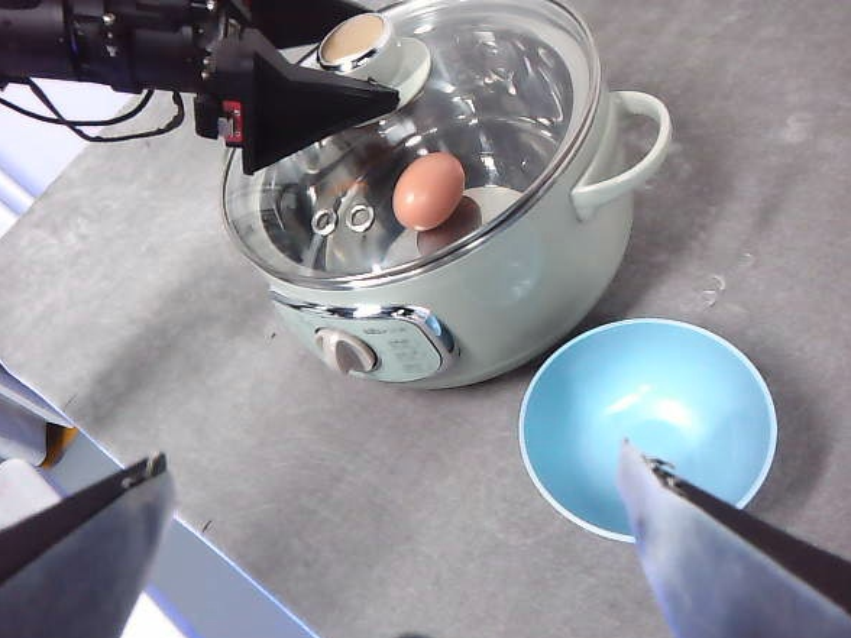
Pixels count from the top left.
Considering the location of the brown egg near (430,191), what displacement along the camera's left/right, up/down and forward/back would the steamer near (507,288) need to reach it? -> 3.7 centimeters left; 7.0 centimeters up; 7.9 centimeters forward
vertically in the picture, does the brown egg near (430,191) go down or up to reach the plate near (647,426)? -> down
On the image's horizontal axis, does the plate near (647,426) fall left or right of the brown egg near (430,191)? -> right
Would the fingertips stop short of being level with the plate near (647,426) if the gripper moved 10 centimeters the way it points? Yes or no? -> yes
